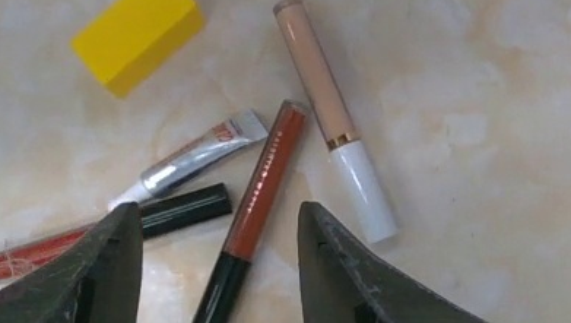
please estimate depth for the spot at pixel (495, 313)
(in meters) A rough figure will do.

0.25 m

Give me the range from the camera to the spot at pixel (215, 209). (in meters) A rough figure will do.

0.25 m

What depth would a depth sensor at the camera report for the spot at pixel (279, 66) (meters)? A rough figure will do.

0.27 m

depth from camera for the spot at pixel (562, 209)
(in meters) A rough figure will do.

0.26 m

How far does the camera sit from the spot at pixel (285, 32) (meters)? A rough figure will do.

0.26 m

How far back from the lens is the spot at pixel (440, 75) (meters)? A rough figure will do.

0.27 m

